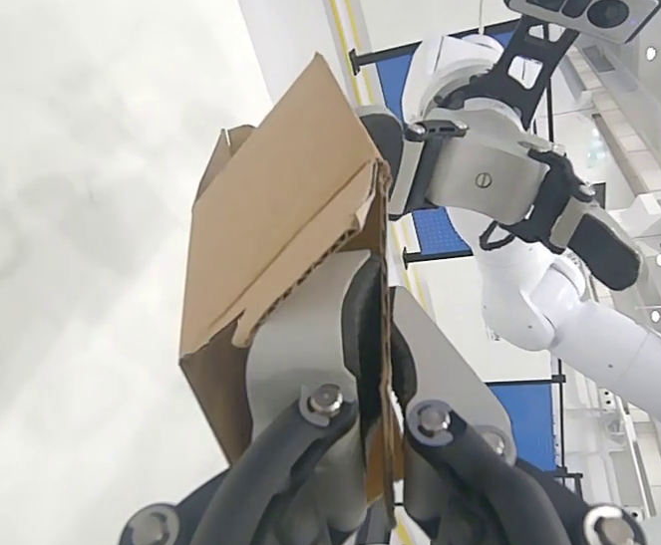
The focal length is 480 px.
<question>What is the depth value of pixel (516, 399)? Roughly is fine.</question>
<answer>Depth: 4025 millimeters.</answer>
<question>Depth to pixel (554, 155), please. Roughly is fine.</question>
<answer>235 millimeters from the camera.</answer>
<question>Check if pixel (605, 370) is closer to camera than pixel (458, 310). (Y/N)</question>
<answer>Y</answer>
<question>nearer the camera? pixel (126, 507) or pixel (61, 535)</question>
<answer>The nearer one is pixel (61, 535).</answer>
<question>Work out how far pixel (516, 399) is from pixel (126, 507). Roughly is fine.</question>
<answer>Roughly 4188 millimeters in a straight line.</answer>
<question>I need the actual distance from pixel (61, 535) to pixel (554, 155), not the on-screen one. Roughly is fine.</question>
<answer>It's about 377 millimeters.</answer>
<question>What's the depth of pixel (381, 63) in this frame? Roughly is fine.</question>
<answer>Close to 3037 millimeters.</answer>
